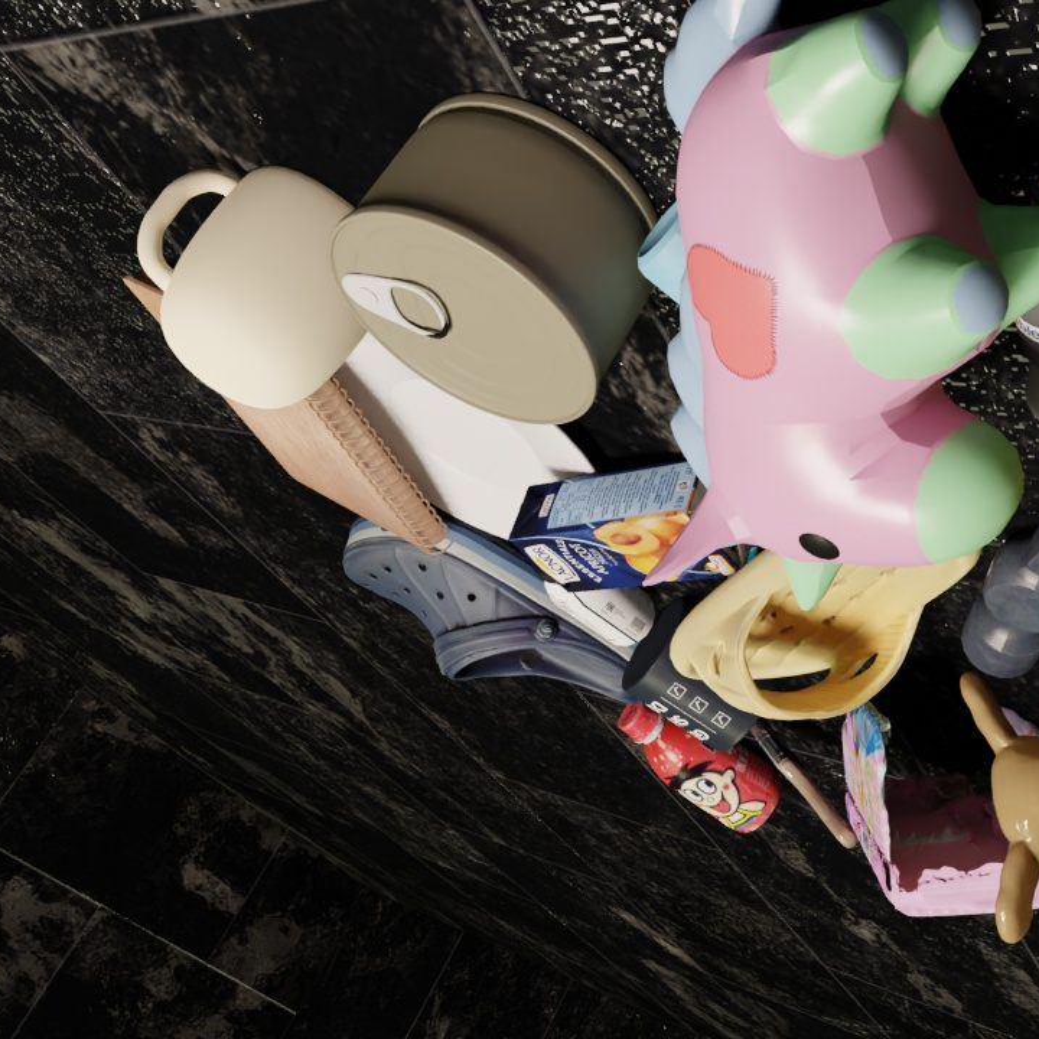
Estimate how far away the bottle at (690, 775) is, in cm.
104.8
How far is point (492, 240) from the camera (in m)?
0.532
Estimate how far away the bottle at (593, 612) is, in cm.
84.7
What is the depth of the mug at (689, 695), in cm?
88.8
